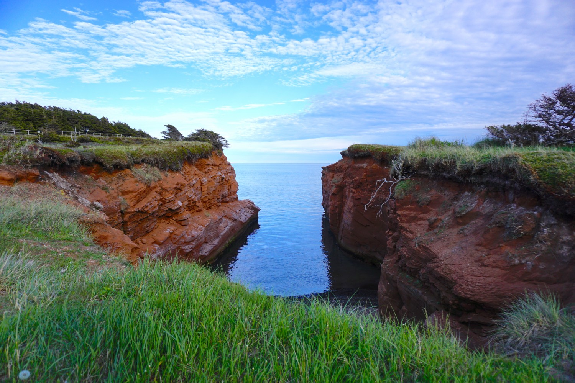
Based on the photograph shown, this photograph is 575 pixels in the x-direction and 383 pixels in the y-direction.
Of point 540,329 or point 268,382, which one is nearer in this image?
point 268,382

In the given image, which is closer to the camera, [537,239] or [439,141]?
[537,239]

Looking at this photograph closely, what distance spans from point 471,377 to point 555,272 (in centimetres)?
372

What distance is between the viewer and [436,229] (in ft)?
24.9

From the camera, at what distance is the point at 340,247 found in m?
19.4

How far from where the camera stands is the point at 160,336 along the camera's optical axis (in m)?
2.62

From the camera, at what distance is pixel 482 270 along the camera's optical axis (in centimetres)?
561

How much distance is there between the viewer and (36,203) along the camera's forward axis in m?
6.92

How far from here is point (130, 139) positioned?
29.6m

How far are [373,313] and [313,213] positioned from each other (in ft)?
74.1

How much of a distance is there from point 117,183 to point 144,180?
4.13 ft

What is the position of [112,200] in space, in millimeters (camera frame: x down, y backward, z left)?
(386, -11672, 7213)

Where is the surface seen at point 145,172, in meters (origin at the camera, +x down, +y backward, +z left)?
(-0.96, -14.04, 7.01)

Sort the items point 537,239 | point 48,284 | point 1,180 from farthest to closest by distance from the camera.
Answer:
1. point 1,180
2. point 537,239
3. point 48,284

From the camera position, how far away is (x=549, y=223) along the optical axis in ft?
17.3

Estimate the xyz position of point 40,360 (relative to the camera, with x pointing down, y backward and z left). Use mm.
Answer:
(1378, -2316, 2017)

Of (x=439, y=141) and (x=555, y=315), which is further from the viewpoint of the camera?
(x=439, y=141)

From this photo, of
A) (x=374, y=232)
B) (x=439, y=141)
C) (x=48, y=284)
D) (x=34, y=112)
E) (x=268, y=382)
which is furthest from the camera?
(x=34, y=112)

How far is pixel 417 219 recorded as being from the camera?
8.60m

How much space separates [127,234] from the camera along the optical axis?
481 inches

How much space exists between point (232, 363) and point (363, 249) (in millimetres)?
14745

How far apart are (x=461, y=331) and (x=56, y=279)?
6.88m

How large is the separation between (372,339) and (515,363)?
4.45ft
